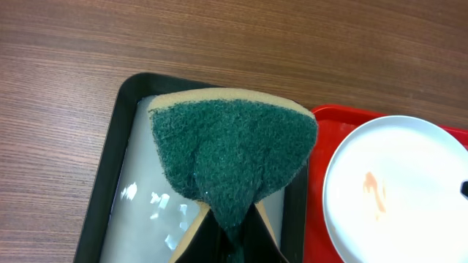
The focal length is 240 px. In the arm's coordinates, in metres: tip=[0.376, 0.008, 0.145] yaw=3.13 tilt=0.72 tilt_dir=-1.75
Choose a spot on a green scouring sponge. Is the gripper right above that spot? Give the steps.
Green scouring sponge: pixel (230, 146)
Going straight down, the gripper lands at: (231, 216)
Offset right in the picture ≈ -0.004 m
Offset up in the picture ≈ 0.023 m
Picture right, in the arm's axes = (cos(yaw), sin(yaw)) = (cos(3.13), sin(3.13)) = (-1.000, 0.012)
Picture up, in the arm's axes = (-sin(yaw), cos(yaw)) = (-0.012, -1.000)
Move = offset right * picture right + offset up * picture up = -0.004 * (-1.000, 0.012) + 0.023 * (-0.012, -1.000) = (0.004, -0.023) m
Goal = tip + move = (0.376, 0.008) + (0.004, -0.023) = (0.380, -0.015) m
Distance to move = sqrt(0.004^2 + (-0.023)^2) = 0.023 m
Lined up (within 0.02 m)? 0.023 >= 0.02, so no
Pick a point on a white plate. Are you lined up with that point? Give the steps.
White plate: pixel (398, 191)
Going straight down, the gripper lands at: (231, 216)
Offset right in the picture ≈ 0.216 m
Offset up in the picture ≈ 0.013 m
Picture right, in the arm's axes = (cos(yaw), sin(yaw)) = (cos(3.13), sin(3.13)) = (-1.000, 0.012)
Picture up, in the arm's axes = (-sin(yaw), cos(yaw)) = (-0.012, -1.000)
Move = offset right * picture right + offset up * picture up = 0.216 * (-1.000, 0.012) + 0.013 * (-0.012, -1.000) = (-0.216, -0.010) m
Goal = tip + move = (0.376, 0.008) + (-0.216, -0.010) = (0.160, -0.002) m
Distance to move = sqrt((-0.216)^2 + (-0.010)^2) = 0.216 m
Lined up (within 0.02 m)? 0.216 >= 0.02, so no
